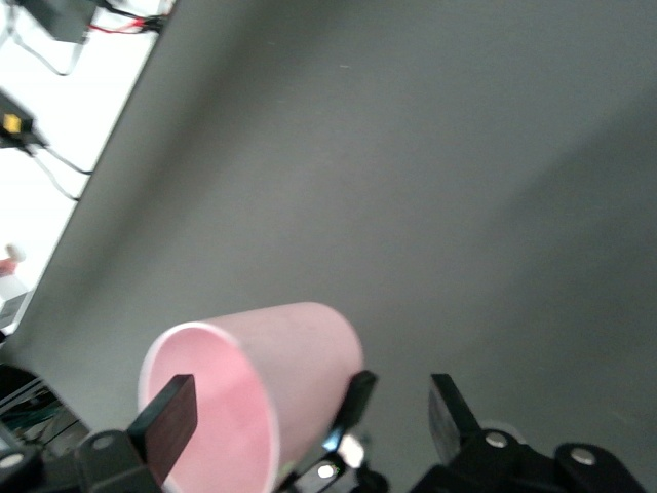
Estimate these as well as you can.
The depth of the spot at pixel (426, 304) is 576 millimetres.
The depth of the cup located at (298, 349) is 205 millimetres.
The distance from the cup located at (298, 349) to the spot at pixel (501, 152) is 386 millimetres.
By my estimate, the spot at pixel (501, 152) is 474 millimetres from the camera.
